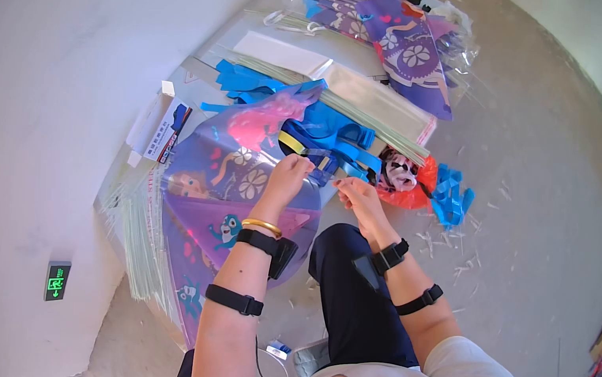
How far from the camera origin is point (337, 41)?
672 millimetres

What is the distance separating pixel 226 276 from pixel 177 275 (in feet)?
1.537

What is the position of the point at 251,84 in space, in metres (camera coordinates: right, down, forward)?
(-0.154, -0.327, 0.707)

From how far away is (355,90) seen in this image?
609 mm

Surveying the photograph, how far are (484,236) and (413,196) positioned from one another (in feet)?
1.479

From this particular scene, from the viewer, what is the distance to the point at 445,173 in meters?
0.953

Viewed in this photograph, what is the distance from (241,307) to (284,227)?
1.017ft

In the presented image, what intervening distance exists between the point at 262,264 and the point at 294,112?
412mm

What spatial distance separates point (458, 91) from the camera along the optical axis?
1.825ft

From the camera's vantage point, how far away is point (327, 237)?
527 mm

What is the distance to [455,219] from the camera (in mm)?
922

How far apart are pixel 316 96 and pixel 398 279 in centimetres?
49.6

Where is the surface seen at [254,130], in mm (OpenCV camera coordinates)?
(-109, -135, 551)

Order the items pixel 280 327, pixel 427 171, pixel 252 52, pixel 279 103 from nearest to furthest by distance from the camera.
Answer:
pixel 279 103 → pixel 252 52 → pixel 427 171 → pixel 280 327

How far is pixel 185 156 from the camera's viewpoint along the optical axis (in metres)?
0.706

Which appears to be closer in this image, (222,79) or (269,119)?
(269,119)

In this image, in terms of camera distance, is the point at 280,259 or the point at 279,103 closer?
the point at 280,259

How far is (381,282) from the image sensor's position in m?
0.395

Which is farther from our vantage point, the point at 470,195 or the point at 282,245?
the point at 470,195

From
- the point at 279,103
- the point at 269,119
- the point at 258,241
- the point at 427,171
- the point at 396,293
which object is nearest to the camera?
the point at 258,241

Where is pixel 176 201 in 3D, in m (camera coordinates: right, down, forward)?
(-0.370, 0.036, 0.657)

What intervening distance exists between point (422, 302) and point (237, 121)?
0.570m

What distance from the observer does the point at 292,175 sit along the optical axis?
0.402 metres
